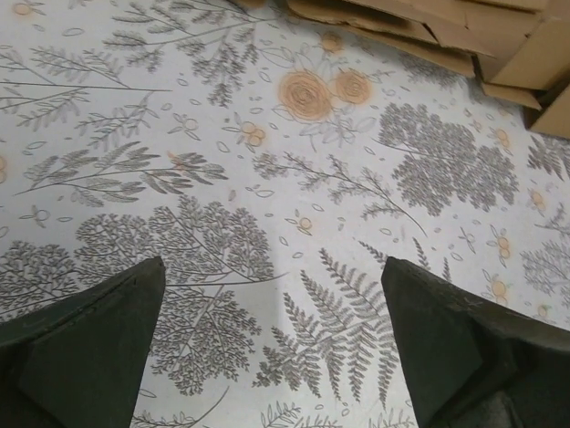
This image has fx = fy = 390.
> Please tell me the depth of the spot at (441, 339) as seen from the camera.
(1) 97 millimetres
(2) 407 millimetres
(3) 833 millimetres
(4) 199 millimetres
1
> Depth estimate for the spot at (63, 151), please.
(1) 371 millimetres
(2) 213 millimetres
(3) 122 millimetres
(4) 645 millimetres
2
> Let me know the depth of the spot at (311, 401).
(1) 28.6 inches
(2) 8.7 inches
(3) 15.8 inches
2
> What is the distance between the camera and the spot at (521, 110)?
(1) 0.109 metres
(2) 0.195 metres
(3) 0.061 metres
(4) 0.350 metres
4
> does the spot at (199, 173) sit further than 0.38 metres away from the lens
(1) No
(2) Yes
1
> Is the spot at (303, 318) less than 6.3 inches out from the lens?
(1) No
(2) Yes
1
